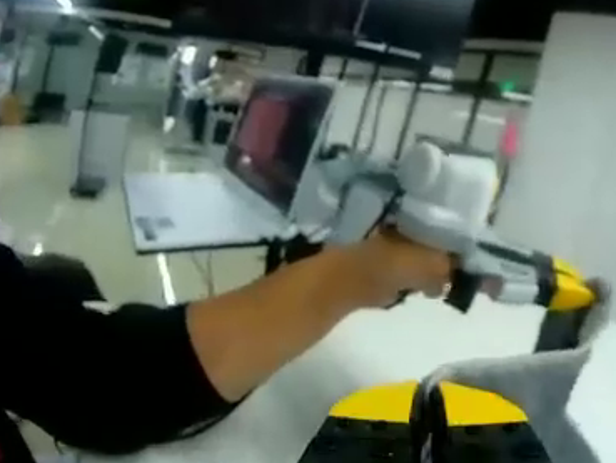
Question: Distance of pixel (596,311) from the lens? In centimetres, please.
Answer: 22.9 cm

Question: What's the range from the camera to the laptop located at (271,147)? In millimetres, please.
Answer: 635 mm

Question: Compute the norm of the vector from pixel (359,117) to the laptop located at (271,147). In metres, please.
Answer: 4.894 m

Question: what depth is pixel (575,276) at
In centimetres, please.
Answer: 24.6 cm

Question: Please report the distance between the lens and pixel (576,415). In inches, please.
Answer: 14.6 in

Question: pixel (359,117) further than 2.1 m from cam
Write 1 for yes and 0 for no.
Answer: 1

